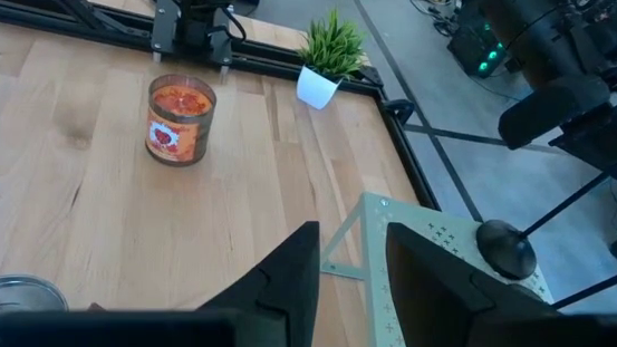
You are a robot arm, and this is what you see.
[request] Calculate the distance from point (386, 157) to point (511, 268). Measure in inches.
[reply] approx. 12.2 inches
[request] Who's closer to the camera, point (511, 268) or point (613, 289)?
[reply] point (511, 268)
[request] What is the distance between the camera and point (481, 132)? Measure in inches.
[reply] approx. 103.8 inches
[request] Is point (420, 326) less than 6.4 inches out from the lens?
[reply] yes
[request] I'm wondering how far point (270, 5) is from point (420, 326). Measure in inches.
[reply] approx. 116.6 inches
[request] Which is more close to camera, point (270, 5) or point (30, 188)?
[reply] point (30, 188)
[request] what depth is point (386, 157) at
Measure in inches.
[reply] approx. 25.1 inches
